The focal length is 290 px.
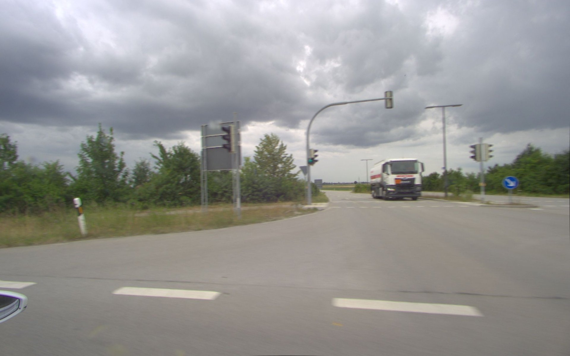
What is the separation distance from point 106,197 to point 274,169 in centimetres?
1207

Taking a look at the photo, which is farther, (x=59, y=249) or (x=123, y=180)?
(x=123, y=180)

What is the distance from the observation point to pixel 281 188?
71.1 feet

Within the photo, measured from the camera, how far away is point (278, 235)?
785cm

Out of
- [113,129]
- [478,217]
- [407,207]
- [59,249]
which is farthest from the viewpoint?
[113,129]

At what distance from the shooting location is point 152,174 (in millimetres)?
20575

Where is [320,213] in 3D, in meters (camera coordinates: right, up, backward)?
(1.54, -1.26, -12.82)

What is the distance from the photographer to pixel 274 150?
24423 millimetres

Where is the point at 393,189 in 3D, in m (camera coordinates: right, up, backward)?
(7.78, -0.44, -21.02)

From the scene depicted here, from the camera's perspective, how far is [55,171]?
17.2 meters

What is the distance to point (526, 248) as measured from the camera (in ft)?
19.2

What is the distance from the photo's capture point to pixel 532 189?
27.1m

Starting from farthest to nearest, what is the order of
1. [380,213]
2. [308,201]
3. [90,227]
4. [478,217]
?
[308,201] → [380,213] → [478,217] → [90,227]

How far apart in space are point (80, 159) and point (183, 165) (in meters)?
6.04

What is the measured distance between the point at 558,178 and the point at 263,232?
29.9 metres

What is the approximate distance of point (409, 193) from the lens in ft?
68.4

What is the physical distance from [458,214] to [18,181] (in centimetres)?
2196

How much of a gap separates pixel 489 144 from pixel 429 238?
13002 millimetres

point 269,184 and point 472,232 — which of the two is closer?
point 472,232

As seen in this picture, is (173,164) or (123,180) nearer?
(123,180)

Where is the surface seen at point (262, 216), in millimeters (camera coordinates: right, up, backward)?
(-897, -1254, -11538)

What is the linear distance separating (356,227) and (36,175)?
746 inches

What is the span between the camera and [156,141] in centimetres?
2193
